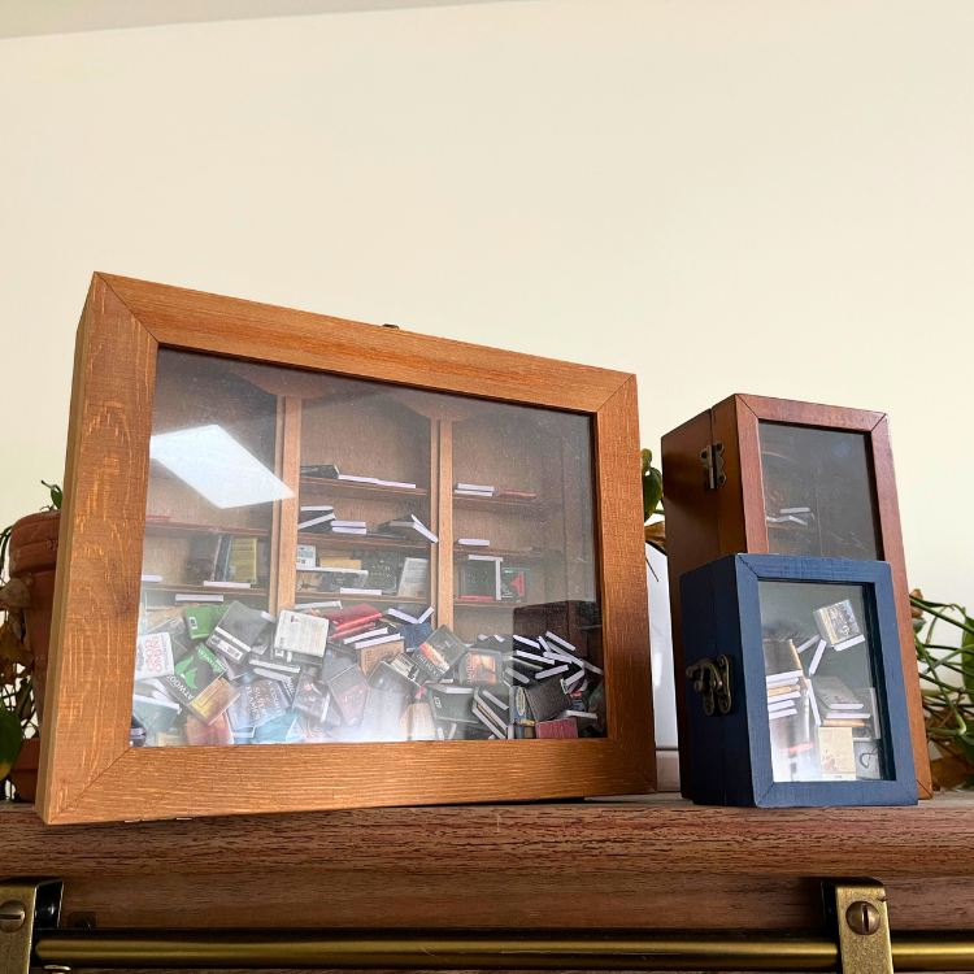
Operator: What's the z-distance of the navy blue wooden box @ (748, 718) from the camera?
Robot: approx. 0.579 m
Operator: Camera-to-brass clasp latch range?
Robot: approx. 0.599 m
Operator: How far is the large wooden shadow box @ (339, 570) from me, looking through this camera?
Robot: approx. 0.596 m
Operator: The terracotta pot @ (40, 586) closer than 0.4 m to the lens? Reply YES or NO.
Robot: NO
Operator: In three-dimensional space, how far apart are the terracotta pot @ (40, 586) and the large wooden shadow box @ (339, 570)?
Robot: approx. 0.132 m
